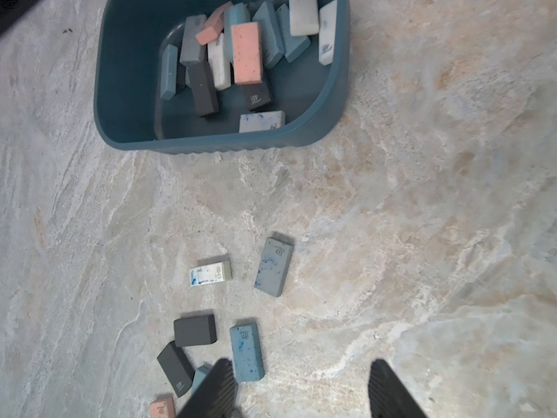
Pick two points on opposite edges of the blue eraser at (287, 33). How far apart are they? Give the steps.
Actual size ~ 4.2 cm
Edge pixels: (276, 16), (300, 54)
Size in pixels = sqrt((300 - 276)**2 + (54 - 16)**2) = 45 px
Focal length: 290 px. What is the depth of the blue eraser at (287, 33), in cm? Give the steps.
Depth = focal length * actual size / size in pixels = 290 * 4.2 / 45 = 27.1 cm
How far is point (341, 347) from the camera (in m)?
0.23
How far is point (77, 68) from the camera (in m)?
0.40
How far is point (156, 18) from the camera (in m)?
0.31
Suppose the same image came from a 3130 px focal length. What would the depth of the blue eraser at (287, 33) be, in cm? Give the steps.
Depth = focal length * actual size / size in pixels = 3130 * 4.2 / 45 = 292.1 cm
